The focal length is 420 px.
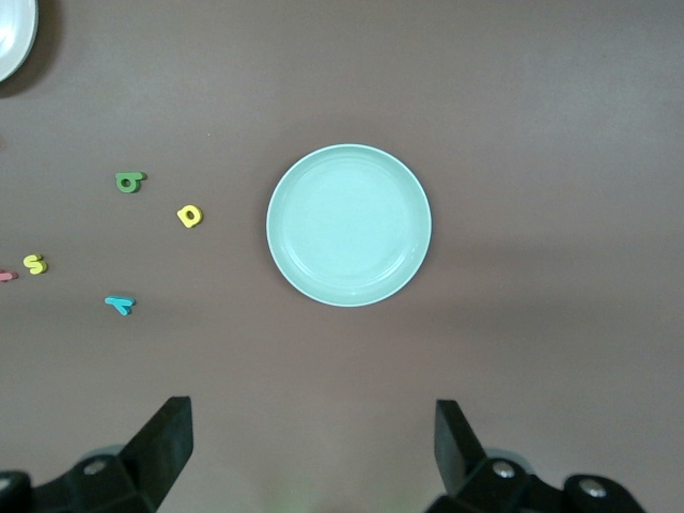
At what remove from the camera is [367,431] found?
59.9 centimetres

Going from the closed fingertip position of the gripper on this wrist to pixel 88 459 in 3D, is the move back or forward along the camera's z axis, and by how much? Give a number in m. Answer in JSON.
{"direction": "back", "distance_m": 0.055}

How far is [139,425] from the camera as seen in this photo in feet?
1.955

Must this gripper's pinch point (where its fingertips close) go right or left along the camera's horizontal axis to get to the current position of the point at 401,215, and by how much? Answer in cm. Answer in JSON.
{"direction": "right", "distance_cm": 8.1}

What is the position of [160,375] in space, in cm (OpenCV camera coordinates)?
(-25.7, 16.4, 57.5)

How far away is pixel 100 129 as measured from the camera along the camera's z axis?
19.35 inches

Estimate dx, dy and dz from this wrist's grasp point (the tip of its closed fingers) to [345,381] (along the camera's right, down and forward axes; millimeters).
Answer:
(12, 112, 414)

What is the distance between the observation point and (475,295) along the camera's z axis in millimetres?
546

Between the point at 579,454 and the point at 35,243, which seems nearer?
the point at 35,243

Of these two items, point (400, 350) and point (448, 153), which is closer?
point (448, 153)

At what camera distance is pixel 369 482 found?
2.044ft

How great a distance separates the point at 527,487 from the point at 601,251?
524 millimetres

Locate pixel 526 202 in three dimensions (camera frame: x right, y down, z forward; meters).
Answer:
(0.227, -0.070, 0.516)

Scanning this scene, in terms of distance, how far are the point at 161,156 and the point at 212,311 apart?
0.677ft

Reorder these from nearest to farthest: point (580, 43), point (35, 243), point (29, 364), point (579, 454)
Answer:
point (580, 43) → point (35, 243) → point (29, 364) → point (579, 454)

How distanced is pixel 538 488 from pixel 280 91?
1.552 ft

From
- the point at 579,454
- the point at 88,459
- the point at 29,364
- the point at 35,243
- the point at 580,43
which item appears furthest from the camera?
the point at 579,454

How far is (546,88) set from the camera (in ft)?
1.586

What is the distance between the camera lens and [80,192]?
0.510 m

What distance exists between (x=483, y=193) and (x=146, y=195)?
41.9 cm

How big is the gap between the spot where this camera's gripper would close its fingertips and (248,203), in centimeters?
39.0

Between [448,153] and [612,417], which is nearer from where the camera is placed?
[448,153]

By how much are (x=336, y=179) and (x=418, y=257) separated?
0.139 meters

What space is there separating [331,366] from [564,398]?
0.336m

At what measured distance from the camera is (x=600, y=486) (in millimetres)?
94

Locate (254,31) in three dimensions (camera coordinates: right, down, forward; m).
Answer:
(-0.102, -0.257, 0.465)

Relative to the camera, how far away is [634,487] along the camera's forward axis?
2.054ft
